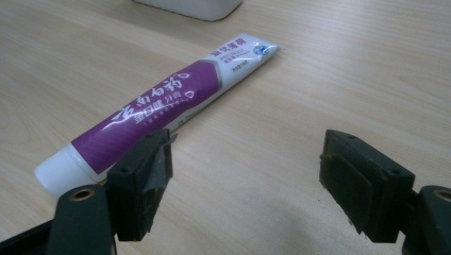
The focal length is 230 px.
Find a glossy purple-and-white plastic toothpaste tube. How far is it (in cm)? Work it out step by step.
Pixel: (172, 101)
Opposite edges: (46, 187), (266, 41)
Apparent span = √((266 - 46)² + (187 - 41)²) = 264 px
Real span ≈ 18.7 cm
Distance from the camera = focal length · real span / apparent span = 230 · 18.7 / 264 = 16.3 cm
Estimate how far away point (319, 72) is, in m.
0.197
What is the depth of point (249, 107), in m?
0.180
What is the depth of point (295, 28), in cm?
23.5
